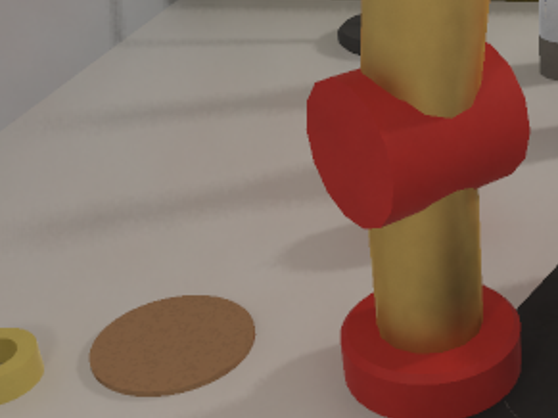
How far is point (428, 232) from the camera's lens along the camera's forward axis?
52.1cm

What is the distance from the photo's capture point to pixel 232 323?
0.67 meters

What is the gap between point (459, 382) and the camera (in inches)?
21.29

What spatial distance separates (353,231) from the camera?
0.76 metres

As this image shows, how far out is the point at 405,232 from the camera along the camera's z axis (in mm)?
524

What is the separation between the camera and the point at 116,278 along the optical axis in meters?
0.74

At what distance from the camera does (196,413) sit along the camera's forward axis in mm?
601
